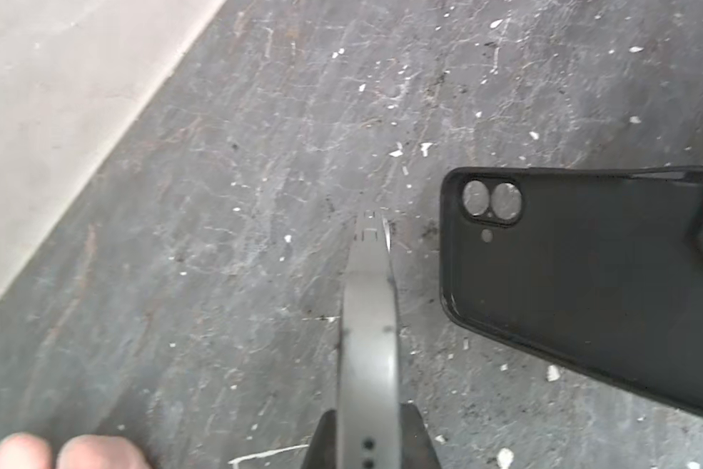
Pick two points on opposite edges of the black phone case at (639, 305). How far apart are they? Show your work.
Physical span ≈ 8.3 cm
Endpoints: (613, 384), (685, 169)
Apparent span = sqrt((685 - 613)^2 + (384 - 169)^2) = 227 px
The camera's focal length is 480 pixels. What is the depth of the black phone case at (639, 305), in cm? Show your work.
Distance = focal length * physical span / apparent span = 480 * 8.3 / 227 = 17.6 cm
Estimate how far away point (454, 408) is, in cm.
28.8
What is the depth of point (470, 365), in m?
0.293
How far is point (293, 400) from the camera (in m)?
0.339
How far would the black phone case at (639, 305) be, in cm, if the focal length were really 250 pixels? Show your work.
Distance = focal length * physical span / apparent span = 250 * 8.3 / 227 = 9.1 cm
